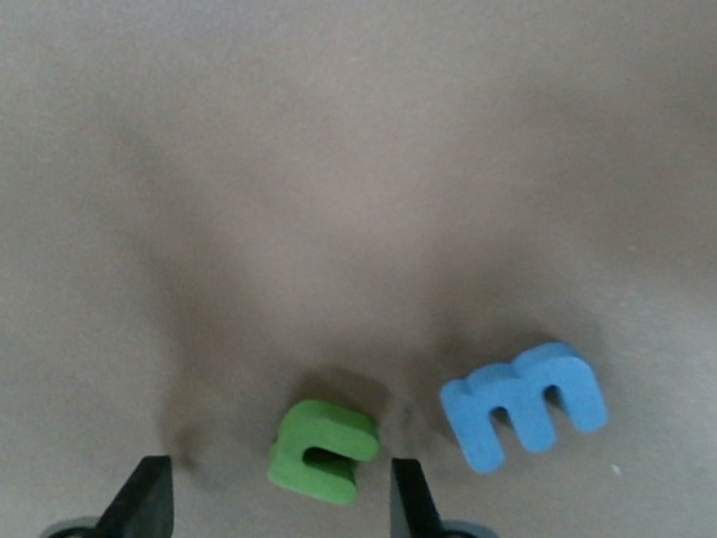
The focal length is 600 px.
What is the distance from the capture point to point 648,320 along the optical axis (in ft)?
0.486

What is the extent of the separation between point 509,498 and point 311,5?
131mm

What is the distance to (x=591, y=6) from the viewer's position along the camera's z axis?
0.126 m

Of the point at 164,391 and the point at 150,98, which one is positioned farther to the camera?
the point at 164,391

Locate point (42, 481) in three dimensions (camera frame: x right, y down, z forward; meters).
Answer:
(-0.083, 0.056, 0.151)

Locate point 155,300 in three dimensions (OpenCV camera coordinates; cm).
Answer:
(-4.8, 0.7, 13.8)

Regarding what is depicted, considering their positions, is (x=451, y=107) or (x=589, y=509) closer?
(x=451, y=107)

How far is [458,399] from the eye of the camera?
143mm

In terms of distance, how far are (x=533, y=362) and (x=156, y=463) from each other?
9.6 centimetres

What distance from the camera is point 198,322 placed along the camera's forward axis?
0.460 ft

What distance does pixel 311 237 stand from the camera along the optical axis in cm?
13.6

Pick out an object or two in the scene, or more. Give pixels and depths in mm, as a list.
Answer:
- blue letter (526, 405): 144 mm

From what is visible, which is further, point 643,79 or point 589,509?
point 589,509

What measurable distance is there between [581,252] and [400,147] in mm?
49

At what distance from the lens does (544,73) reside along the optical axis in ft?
0.423

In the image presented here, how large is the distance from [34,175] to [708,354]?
0.164 m

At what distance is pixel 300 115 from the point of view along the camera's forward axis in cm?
12.8

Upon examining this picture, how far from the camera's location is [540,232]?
139 millimetres
